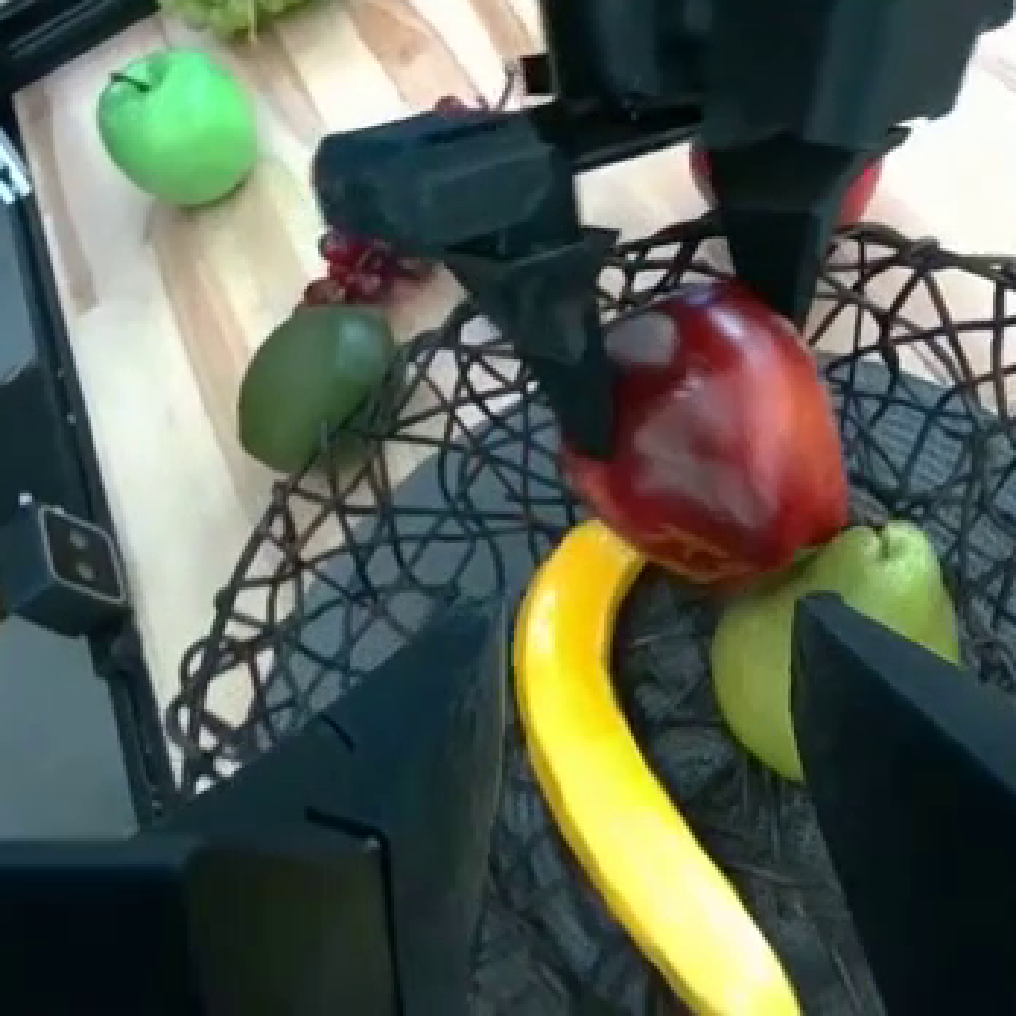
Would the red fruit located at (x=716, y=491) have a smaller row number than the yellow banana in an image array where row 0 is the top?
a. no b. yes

b

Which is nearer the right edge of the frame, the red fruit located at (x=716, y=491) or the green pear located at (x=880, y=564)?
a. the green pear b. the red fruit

a

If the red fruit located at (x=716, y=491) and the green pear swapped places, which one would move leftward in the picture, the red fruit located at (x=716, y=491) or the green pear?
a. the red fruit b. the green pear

b

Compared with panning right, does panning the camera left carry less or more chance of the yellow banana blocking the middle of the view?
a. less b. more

a

